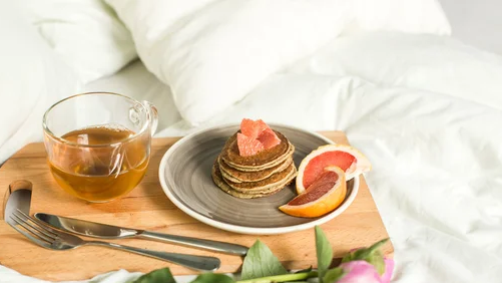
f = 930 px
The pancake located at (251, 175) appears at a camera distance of 906 mm.
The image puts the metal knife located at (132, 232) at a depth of 874 mm.
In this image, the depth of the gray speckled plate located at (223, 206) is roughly 912 mm.
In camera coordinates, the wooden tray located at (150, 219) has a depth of 907 mm.
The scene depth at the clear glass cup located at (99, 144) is 935 mm.
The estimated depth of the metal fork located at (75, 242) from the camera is 860 mm.
